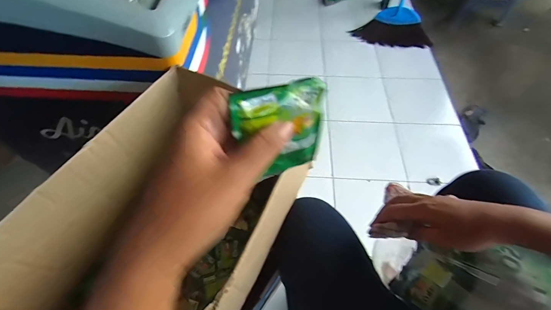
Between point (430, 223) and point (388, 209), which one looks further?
point (388, 209)

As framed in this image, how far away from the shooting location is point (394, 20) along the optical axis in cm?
146.2

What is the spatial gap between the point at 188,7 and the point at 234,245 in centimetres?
49.6

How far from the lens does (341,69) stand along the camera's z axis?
1666 millimetres

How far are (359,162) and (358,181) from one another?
0.353m

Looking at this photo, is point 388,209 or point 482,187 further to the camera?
point 482,187

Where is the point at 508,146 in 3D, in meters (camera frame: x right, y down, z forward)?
(1.156, -0.042, 1.366)

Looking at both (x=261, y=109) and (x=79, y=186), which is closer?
(x=261, y=109)

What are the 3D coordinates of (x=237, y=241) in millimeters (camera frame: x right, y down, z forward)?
(-84, 190, 593)

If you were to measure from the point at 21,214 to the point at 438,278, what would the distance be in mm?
599

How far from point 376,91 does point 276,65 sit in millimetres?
558

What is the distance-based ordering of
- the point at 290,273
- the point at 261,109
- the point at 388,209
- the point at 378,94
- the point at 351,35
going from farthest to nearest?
the point at 351,35 > the point at 378,94 > the point at 290,273 > the point at 388,209 > the point at 261,109

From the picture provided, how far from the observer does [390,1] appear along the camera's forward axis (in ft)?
4.927

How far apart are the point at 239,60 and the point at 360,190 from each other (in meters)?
0.704

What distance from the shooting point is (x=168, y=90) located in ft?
1.593

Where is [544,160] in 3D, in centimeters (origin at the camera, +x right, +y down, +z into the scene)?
(129.4, 2.7, 133.4)

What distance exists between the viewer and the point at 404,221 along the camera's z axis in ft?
1.225

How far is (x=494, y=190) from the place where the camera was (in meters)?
0.500

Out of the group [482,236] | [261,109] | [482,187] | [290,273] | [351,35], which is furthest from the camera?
[351,35]

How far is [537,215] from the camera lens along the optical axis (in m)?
0.312

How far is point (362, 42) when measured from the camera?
146.9 centimetres

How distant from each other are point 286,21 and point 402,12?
25.79 inches

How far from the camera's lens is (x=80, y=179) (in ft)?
1.360
